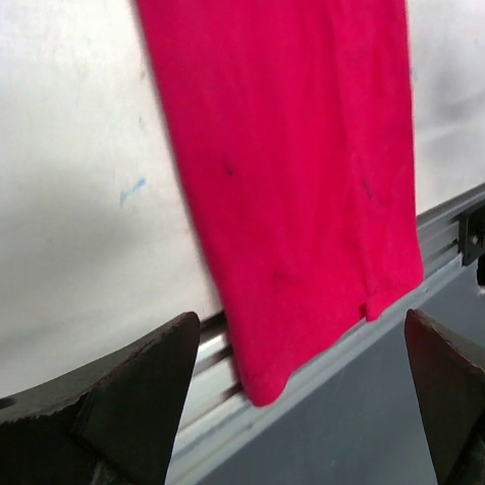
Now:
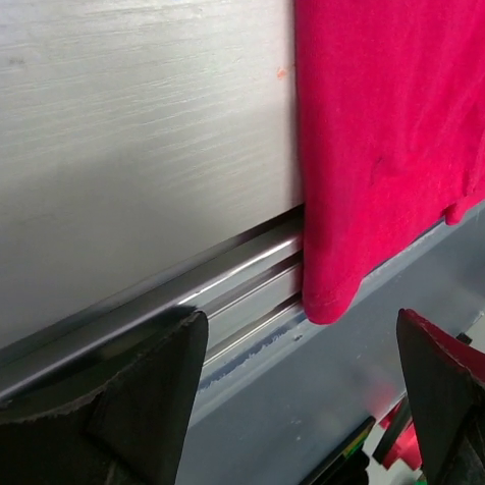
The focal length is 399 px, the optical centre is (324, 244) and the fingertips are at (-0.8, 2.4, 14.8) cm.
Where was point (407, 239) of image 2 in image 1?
[329, 336]
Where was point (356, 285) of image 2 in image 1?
[285, 372]
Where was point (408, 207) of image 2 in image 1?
[317, 308]
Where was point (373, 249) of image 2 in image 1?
[295, 342]
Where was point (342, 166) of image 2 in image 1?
[242, 279]
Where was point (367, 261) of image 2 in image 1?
[293, 353]
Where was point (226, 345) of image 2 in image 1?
[184, 426]
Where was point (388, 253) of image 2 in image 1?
[314, 347]
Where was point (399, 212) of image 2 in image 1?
[310, 312]
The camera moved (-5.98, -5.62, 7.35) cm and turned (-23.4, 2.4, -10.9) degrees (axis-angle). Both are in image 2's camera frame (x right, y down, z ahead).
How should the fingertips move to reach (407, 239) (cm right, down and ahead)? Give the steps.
Match in image 1: (329, 336)
Lens distortion: small
With the camera's turn undone = (329, 336) rotated by (23.4, -2.4, 10.9) degrees = (310, 169)
Parallax in x = 310 - 407 = -97 px
Pixels from centre = 310 - 324 = -14 px
Depth = (focal length * move right - pixels from centre * move ahead) / parallax = (399 * (-5.98) - (-14) * 7.35) / (-97) = (-2386.02 - (-102.9)) / (-97) = -2283.12 / (-97) = 23.5 cm
Right of the camera = (x - centre x) * depth / focal length = (407 - 324) * 23.5 / 399 = 4.9 cm
Down from the camera = (y - centre y) * depth / focal length = (239 - 244) * 23.5 / 399 = -0.3 cm
From the fingertips = (right, down, depth) - fingertips = (4.9, -0.3, 23.5) - (-0.8, 2.4, 14.8) = (5.7, -2.7, 8.7) cm
Between the fingers? no
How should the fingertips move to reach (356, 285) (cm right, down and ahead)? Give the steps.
Match in image 1: (285, 372)
Lens distortion: small
With the camera's turn undone = (285, 372) rotated by (23.4, -2.4, 10.9) degrees = (262, 195)
Parallax in x = 262 - 356 = -94 px
Pixels from centre = 262 - 324 = -62 px
Depth = (focal length * move right - pixels from centre * move ahead) / parallax = (399 * (-5.98) - (-62) * 7.35) / (-94) = (-2386.02 - (-455.7)) / (-94) = -1930.32 / (-94) = 20.5 cm
Right of the camera = (x - centre x) * depth / focal length = (356 - 324) * 20.5 / 399 = 1.6 cm
Down from the camera = (y - centre y) * depth / focal length = (285 - 244) * 20.5 / 399 = 2.1 cm
From the fingertips = (right, down, depth) - fingertips = (1.6, 2.1, 20.5) - (-0.8, 2.4, 14.8) = (2.4, -0.3, 5.7) cm
Between the fingers? no
